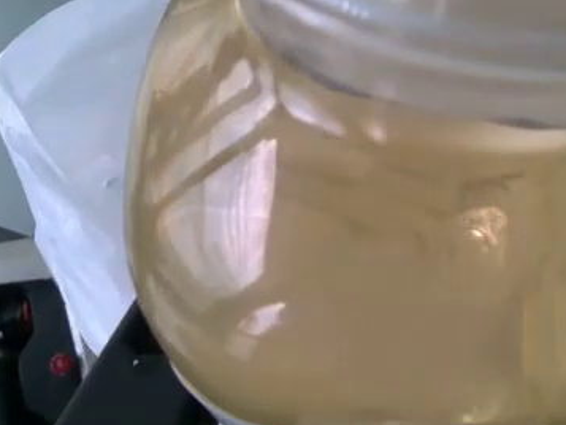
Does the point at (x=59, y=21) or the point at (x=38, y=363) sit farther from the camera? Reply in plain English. The point at (x=38, y=363) is more distant.
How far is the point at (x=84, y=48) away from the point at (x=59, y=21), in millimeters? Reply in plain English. Roughly 13 mm.
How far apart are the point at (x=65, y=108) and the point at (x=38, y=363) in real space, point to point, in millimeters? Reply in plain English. I get 638 mm.
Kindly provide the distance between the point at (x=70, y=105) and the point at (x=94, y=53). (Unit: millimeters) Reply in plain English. Roughly 20 mm in a straight line.
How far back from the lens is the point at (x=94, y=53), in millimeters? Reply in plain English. Maybe 183 mm.
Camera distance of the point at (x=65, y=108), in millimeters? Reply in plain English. Its depth is about 181 mm.
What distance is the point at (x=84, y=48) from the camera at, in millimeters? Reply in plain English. Maybe 183 mm.
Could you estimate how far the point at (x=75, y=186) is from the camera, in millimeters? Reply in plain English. It's about 178 mm away.
